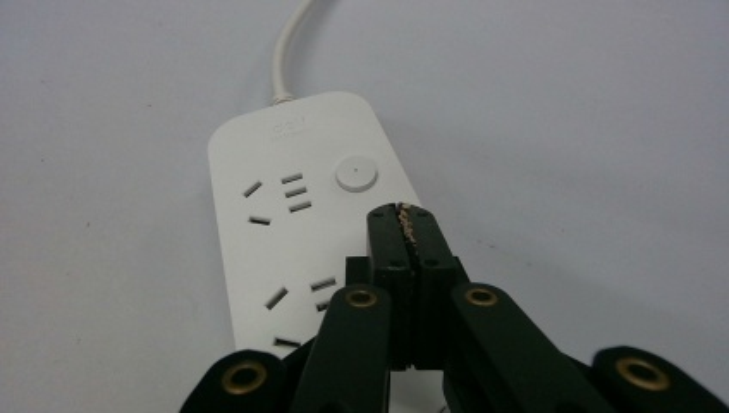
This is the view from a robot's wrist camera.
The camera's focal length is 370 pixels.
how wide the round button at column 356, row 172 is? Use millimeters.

14 mm.

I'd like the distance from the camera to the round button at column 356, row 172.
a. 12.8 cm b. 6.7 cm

a. 12.8 cm

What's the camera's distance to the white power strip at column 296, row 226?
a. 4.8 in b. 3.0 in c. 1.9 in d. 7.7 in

a. 4.8 in

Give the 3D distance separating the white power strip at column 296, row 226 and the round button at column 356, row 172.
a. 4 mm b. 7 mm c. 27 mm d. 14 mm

c. 27 mm

